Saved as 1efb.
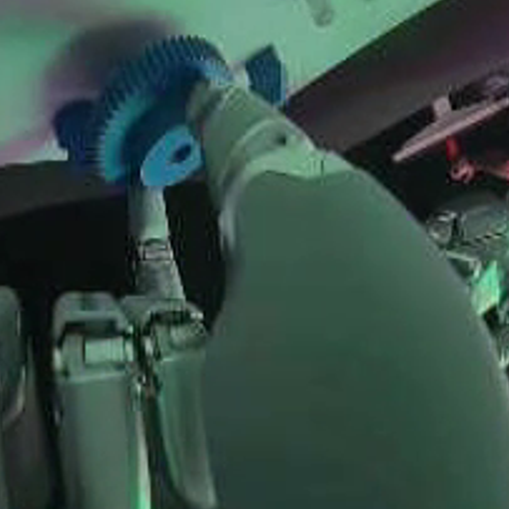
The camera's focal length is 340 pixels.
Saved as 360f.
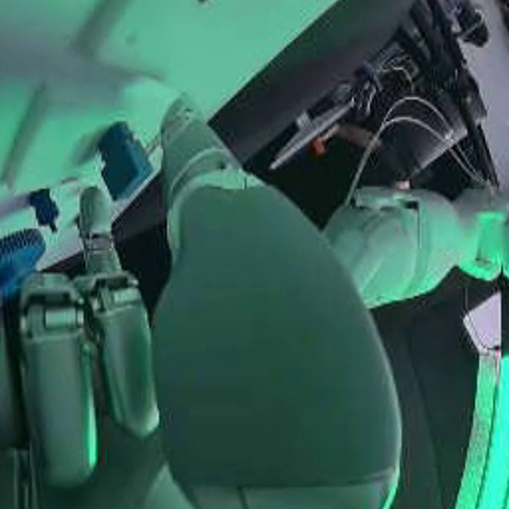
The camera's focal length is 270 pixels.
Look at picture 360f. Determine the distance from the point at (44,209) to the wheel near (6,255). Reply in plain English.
Roughly 4.2cm.
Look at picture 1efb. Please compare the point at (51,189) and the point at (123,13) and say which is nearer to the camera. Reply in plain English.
The point at (123,13), I think.
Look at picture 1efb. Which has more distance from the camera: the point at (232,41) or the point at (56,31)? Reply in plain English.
The point at (232,41) is deeper.
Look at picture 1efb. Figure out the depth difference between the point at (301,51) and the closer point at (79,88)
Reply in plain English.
That's about 6.3cm.
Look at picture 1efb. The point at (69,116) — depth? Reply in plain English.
It's 12.9cm away.
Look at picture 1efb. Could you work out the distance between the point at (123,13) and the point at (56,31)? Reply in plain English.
Looks like 2.4cm.
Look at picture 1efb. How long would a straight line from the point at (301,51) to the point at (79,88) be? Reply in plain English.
It comes to 12.7cm.
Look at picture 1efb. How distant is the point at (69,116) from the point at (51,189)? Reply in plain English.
That's roughly 11.8cm.
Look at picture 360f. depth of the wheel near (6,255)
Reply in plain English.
Estimated at 11.4cm.
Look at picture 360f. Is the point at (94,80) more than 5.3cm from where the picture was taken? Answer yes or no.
yes
